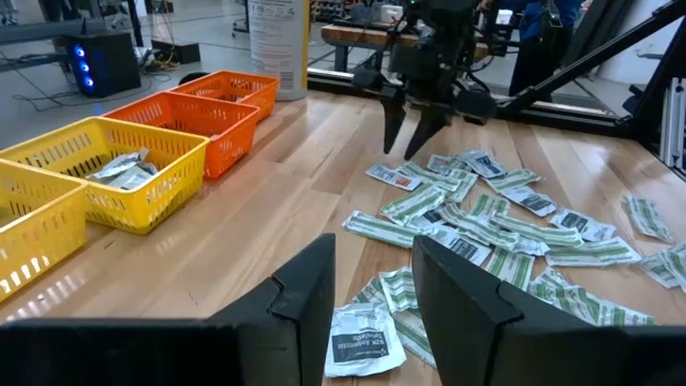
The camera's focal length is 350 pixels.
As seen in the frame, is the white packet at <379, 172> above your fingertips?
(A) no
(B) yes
(B)
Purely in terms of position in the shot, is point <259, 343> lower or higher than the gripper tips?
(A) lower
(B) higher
(A)
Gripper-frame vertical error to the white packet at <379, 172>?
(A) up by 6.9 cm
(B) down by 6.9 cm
(B)
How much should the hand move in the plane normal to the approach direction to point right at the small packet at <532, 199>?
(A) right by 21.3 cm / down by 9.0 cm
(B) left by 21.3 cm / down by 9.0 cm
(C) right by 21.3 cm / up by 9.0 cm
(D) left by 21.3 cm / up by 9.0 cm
(A)
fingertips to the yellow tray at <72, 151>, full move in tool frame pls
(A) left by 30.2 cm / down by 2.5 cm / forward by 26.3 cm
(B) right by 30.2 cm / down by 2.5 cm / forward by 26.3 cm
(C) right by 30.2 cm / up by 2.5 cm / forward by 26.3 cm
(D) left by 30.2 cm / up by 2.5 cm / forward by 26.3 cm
(A)
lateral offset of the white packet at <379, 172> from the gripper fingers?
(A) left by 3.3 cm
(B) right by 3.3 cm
(B)
